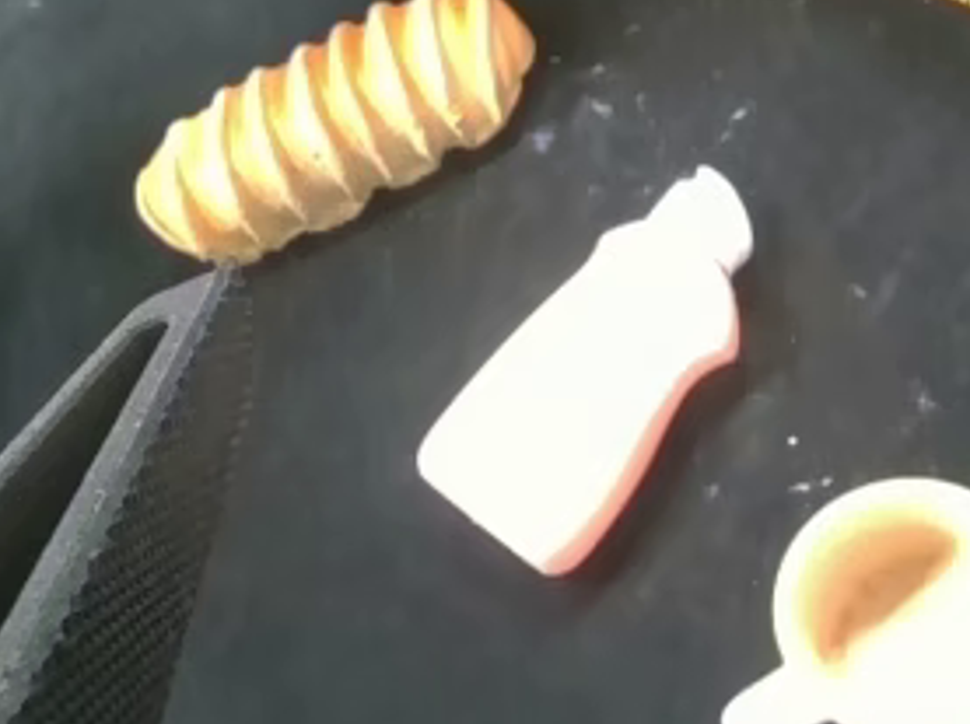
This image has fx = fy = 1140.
[INFO] farther from camera (the cup vs the loaf): the loaf
[INFO] true width of the loaf: 5.5 cm
[INFO] physical length of the loaf: 14.6 cm
[INFO] the loaf at column 337, row 106 / the cup at column 912, row 624 distance: 23.9 cm
